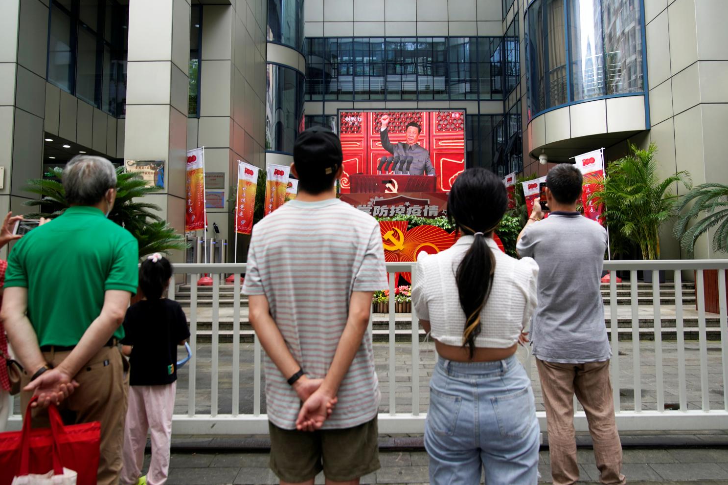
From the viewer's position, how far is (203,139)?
52.4ft

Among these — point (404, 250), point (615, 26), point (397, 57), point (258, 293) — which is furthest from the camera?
point (397, 57)

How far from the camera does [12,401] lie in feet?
12.0

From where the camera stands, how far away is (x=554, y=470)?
264 centimetres

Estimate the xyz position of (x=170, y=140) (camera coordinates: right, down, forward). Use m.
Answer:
(-4.84, -2.57, 11.99)

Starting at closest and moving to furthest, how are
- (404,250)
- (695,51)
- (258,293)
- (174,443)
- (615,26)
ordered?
1. (258,293)
2. (174,443)
3. (404,250)
4. (695,51)
5. (615,26)

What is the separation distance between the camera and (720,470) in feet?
10.4

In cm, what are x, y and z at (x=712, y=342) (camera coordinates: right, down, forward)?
(584, 168, 801)

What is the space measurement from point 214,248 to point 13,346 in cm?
1451

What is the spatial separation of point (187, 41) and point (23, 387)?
12742 millimetres

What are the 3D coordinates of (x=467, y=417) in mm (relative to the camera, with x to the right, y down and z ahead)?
(376, 632, 1726)

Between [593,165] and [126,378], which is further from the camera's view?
[593,165]

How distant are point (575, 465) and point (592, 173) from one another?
12.4m

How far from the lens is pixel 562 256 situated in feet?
8.53

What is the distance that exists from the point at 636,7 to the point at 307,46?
1959 centimetres

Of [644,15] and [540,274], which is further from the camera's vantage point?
[644,15]

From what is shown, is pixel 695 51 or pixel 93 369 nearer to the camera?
pixel 93 369

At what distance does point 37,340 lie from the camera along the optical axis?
2.08 meters

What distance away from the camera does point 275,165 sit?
16.4m

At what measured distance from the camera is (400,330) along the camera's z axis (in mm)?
8899

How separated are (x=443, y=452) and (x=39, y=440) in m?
1.56

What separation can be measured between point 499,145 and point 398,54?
839 cm

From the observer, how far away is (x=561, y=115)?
1655cm
